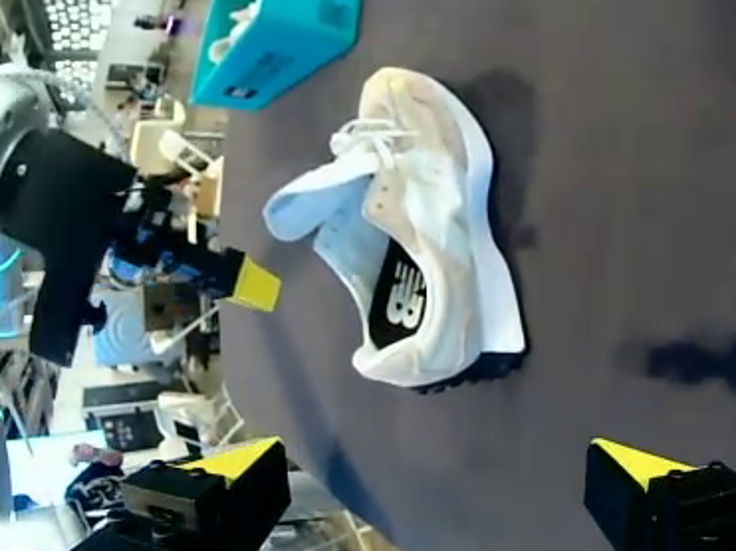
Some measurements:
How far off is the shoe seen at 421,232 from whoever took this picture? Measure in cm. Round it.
~27 cm

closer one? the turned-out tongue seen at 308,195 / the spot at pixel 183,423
The turned-out tongue seen at 308,195

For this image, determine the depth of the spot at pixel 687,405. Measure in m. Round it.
~0.20 m

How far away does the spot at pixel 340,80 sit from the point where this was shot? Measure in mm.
~522 mm

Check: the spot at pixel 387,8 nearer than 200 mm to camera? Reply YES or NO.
NO

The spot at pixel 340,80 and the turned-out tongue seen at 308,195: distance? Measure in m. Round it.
~0.32 m

